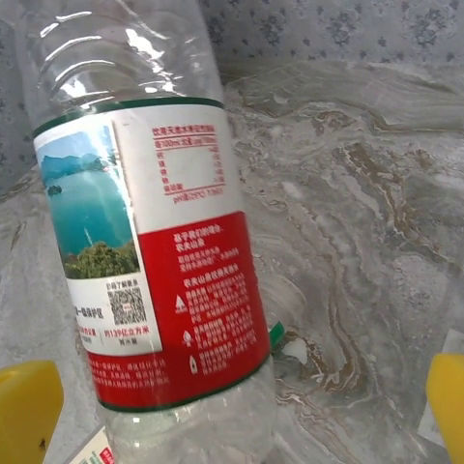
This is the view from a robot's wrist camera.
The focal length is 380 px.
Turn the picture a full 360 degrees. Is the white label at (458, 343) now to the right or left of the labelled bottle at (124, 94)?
right

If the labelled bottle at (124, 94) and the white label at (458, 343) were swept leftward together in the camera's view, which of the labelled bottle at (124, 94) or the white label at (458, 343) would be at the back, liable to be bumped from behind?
the white label

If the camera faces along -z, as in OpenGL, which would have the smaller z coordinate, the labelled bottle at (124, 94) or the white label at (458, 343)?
the white label

